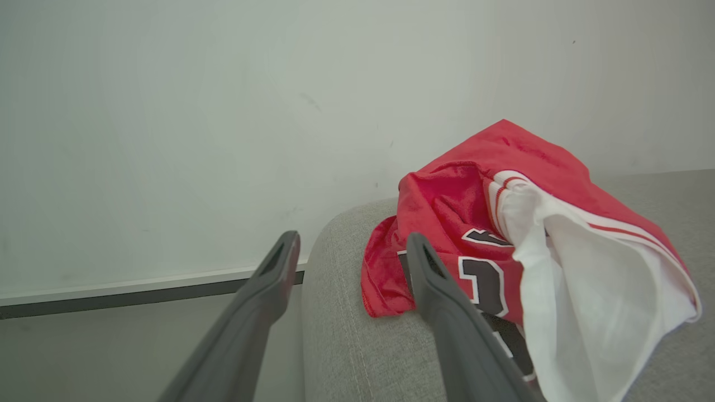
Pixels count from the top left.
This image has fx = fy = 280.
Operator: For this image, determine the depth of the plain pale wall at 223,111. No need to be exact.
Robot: 46 centimeters
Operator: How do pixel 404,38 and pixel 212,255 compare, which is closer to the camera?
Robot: pixel 404,38
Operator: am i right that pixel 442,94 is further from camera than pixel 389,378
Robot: yes
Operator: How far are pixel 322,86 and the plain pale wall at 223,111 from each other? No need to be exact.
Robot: 17 centimeters
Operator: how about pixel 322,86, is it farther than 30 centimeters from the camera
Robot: yes
